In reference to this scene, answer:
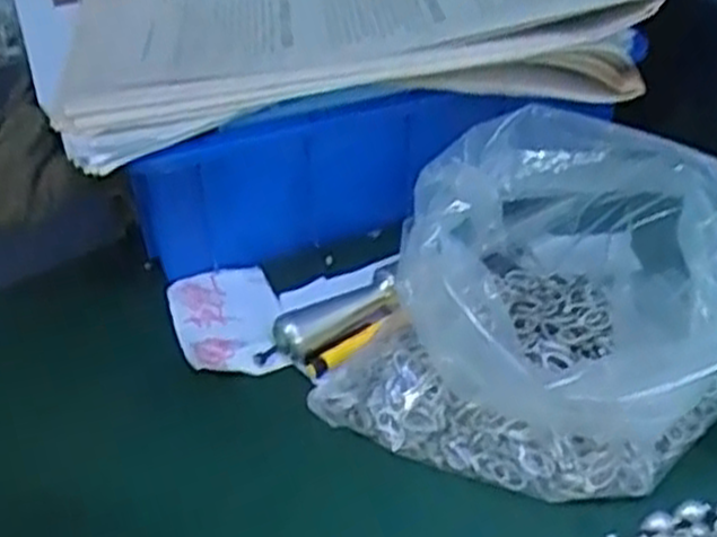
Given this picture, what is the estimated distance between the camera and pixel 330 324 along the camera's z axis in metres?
0.413

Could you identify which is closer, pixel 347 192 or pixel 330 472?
pixel 330 472

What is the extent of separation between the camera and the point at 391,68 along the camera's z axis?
412 mm

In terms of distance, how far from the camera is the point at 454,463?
0.364 metres

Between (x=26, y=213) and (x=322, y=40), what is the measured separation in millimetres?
162

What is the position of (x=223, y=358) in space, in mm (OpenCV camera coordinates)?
(-64, 42, 416)

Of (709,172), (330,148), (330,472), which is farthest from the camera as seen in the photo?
(330,148)

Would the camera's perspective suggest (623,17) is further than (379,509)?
Yes

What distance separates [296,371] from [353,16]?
0.177m

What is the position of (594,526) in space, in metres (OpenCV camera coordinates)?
(0.091, 0.100, 0.339)

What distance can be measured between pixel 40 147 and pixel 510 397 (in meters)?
0.251

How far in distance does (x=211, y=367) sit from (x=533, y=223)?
16.5 cm

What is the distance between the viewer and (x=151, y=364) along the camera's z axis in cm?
42.0

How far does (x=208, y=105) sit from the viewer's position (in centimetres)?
41.6

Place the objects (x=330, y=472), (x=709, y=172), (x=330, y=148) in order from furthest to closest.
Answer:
1. (x=330, y=148)
2. (x=330, y=472)
3. (x=709, y=172)

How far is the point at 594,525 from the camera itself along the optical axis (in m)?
0.339

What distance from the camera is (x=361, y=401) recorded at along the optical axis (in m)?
0.379

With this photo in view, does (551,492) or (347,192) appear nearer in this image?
(551,492)

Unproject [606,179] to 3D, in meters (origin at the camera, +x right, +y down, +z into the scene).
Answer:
(0.112, -0.040, 0.394)

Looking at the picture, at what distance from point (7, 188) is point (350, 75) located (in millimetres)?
175

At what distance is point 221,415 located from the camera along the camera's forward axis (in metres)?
0.401

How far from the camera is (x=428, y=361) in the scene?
382 mm
